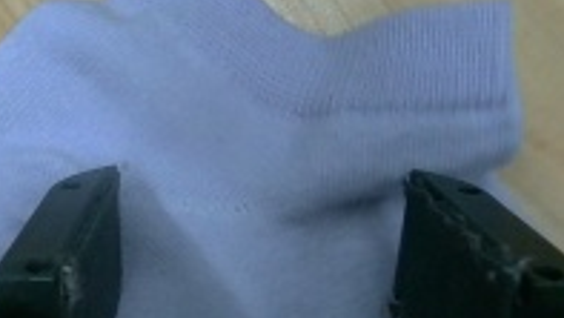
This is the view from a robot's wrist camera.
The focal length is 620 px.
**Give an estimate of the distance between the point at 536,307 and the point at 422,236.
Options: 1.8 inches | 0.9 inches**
0.9 inches

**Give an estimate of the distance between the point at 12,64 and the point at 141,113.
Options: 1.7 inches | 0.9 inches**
0.9 inches

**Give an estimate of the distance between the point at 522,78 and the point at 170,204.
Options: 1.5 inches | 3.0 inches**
3.0 inches

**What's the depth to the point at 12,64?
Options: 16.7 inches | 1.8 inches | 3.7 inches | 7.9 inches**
3.7 inches

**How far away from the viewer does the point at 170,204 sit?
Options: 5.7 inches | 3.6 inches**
3.6 inches

